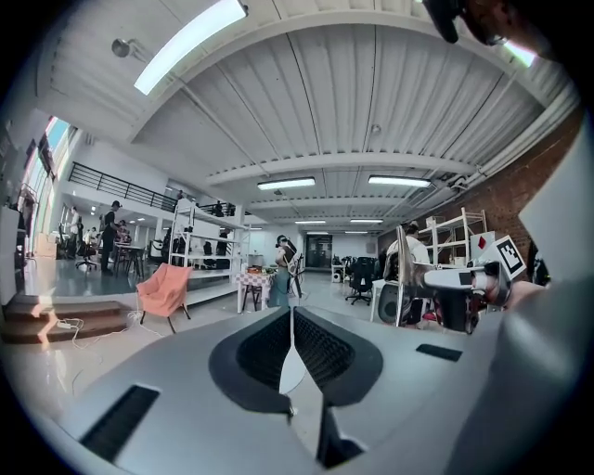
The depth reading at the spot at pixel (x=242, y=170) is 2.60 m.
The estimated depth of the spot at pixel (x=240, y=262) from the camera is 4.08 m.
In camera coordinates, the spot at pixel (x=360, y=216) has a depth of 5.17 m.
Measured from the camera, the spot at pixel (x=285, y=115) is 1.44 m away.
